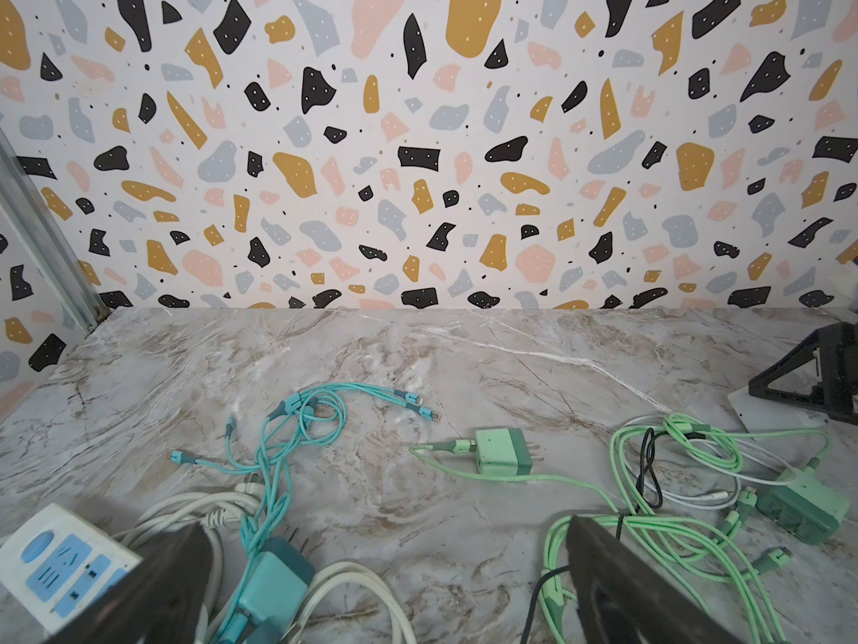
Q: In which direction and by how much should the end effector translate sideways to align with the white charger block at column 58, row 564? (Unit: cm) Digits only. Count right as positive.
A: -23.5
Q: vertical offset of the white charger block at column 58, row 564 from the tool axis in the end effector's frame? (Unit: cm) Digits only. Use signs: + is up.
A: -16.2
